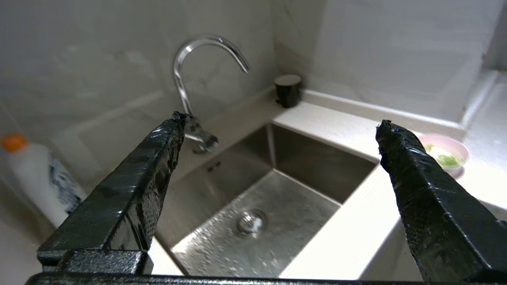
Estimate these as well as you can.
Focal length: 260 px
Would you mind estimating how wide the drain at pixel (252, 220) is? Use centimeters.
About 9.6 centimeters.
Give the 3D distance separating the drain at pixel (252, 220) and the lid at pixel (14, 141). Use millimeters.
I get 604 millimeters.
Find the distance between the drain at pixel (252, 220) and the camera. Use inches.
Looks like 32.1 inches.
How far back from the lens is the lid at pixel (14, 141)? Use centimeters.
That's 46.8 centimeters.
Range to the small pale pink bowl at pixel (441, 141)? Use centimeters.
It's about 59.6 centimeters away.
